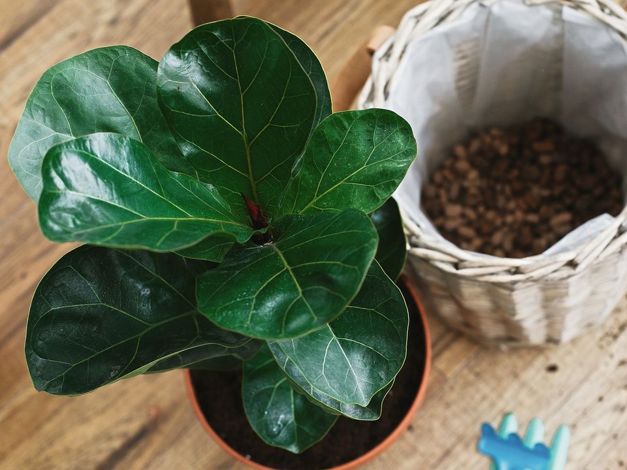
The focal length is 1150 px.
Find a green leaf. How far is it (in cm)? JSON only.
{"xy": [113, 318], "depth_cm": 91.7}
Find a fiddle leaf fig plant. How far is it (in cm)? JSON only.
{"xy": [217, 228], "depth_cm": 83.7}
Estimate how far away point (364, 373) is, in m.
0.886
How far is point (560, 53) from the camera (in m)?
1.254
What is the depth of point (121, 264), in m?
0.919
